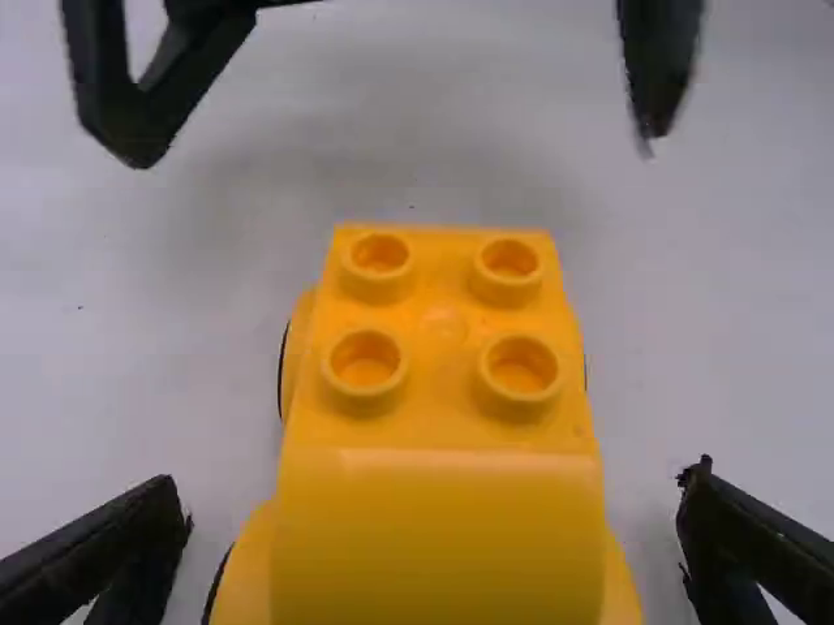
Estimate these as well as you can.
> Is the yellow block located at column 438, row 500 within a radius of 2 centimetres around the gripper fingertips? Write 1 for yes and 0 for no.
0
